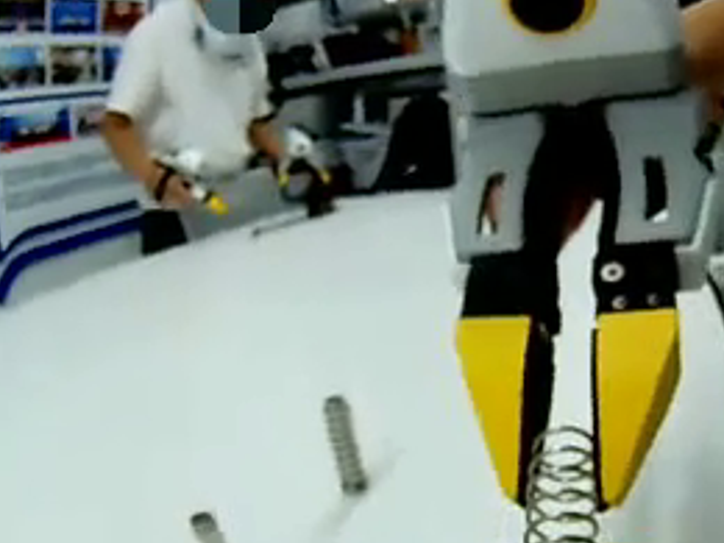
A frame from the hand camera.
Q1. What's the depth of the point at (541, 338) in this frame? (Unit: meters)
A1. about 0.148 m

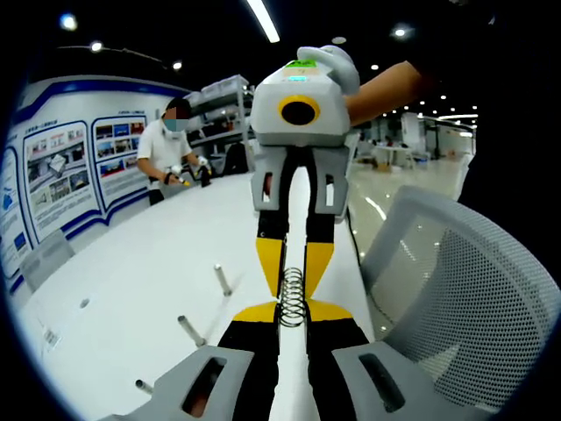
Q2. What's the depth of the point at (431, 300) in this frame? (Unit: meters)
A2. about 0.155 m

